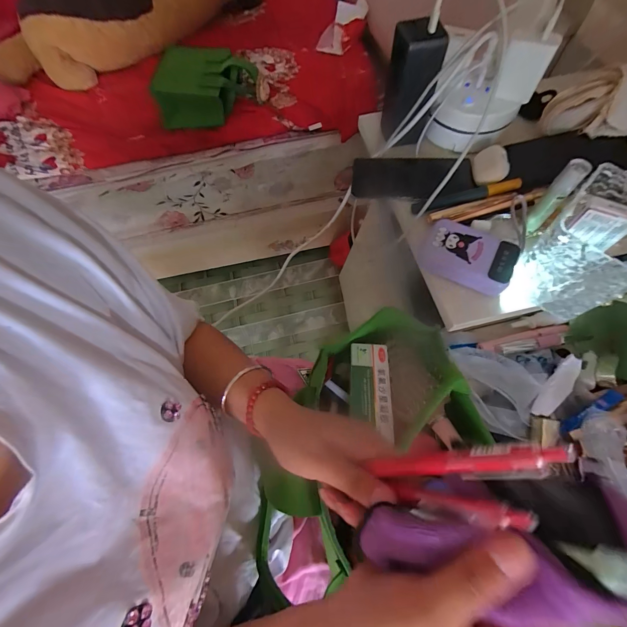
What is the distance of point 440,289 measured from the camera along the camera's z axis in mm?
350

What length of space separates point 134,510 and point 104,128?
3.541ft

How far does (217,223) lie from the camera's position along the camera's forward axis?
1.03m

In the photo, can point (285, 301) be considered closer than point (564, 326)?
No

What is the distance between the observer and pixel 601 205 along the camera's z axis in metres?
0.29

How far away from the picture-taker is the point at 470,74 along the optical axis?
1.336 feet

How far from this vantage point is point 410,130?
426 millimetres

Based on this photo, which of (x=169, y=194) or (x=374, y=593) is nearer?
(x=374, y=593)

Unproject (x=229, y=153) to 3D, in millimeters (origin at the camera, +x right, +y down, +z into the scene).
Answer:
(-228, -438, 843)

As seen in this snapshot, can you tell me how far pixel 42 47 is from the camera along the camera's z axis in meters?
0.95

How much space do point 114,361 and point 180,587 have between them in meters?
0.15

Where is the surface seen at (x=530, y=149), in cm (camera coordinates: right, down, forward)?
(30.6, -23.1, 43.4)

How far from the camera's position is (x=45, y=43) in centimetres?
93.6

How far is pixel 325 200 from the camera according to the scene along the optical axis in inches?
40.51

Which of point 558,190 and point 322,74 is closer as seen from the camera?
point 558,190

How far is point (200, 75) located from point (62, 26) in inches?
21.24

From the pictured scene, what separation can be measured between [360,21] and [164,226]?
2.887ft

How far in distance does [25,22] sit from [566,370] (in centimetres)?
163.6

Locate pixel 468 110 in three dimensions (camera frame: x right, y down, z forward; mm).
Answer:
(198, -260, 394)

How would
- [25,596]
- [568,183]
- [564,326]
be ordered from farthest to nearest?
[564,326] → [568,183] → [25,596]

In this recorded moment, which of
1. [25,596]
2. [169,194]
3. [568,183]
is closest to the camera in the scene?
[25,596]

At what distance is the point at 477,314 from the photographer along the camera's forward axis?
1.124 feet

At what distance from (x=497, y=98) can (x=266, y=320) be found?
0.92 meters
